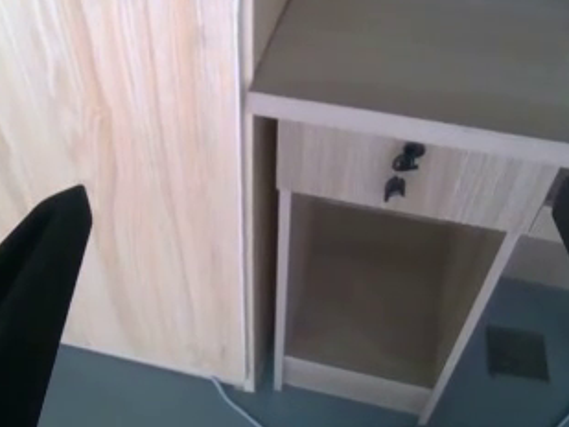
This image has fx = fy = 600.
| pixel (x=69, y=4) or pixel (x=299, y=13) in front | pixel (x=69, y=4) |
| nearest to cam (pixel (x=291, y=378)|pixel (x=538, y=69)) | pixel (x=538, y=69) |
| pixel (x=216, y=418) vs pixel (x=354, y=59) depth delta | 41.7 cm |
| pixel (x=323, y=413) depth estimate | 107.8 cm |
